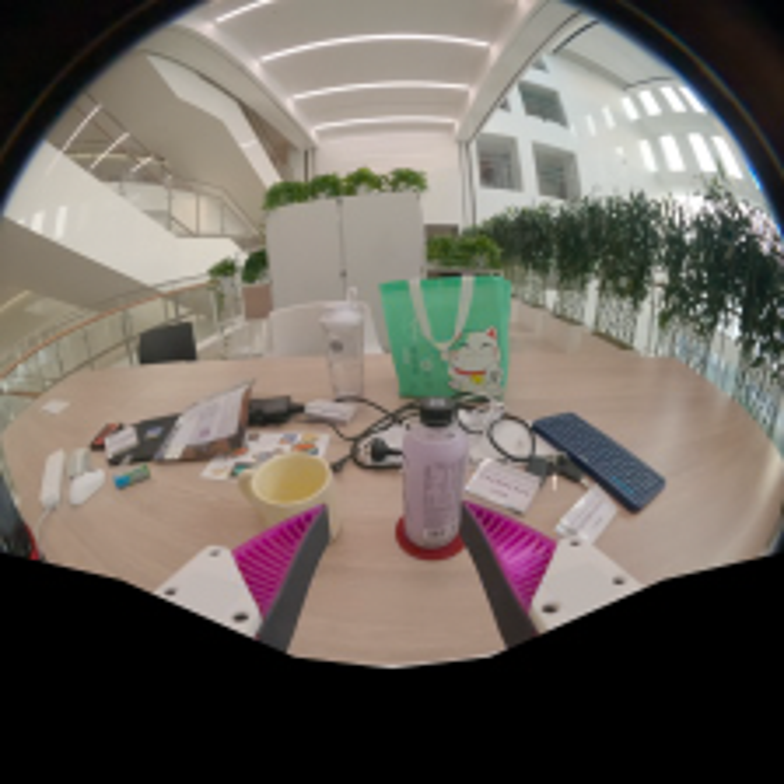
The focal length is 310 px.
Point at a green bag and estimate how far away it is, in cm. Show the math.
Position in the image: (446, 337)
Edges: (390, 337), (505, 337)
Apparent size = 505 - 390 = 115 px
Real size ≈ 24.0 cm
Distance = focal length * real size / apparent size = 310 * 24.0 / 115 = 64.7 cm
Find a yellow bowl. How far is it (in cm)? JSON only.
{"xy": [292, 477], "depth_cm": 35.5}
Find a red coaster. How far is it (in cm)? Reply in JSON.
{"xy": [428, 554], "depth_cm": 30.5}
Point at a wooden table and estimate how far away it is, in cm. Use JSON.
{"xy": [386, 603], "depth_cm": 24.9}
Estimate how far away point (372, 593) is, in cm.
26.0
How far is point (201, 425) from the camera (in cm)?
54.9
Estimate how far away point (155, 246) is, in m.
3.024
